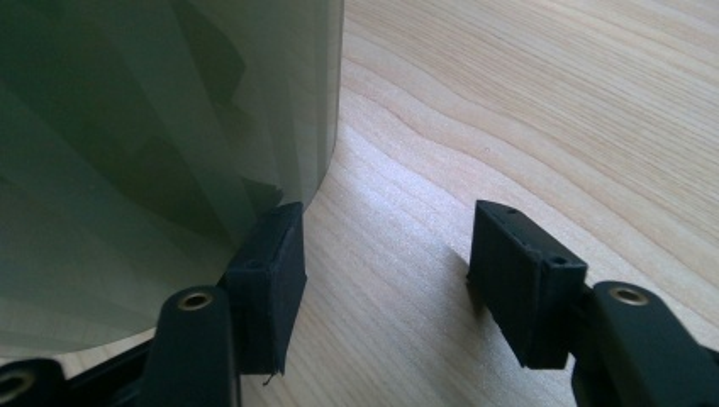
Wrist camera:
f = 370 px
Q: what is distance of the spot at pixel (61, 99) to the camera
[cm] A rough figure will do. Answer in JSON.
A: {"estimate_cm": 5}
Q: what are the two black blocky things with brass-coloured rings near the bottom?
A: the gripper's fingers
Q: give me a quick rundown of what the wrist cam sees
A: Two black gripper fingers are open over a pale wood-grain surface. A big, smooth grey-green object with a curved edge and reflections on it fills the upper left, right by the left finger. The rest of the surface in view is clear.
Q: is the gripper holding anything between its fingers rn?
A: no, nothing between them
